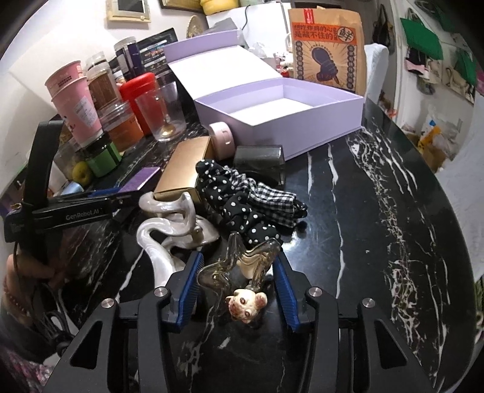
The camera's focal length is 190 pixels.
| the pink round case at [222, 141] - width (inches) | 1.1 |
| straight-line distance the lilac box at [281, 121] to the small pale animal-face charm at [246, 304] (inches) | 6.9 |
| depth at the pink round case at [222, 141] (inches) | 8.3 |
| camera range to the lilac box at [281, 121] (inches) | 7.1 |
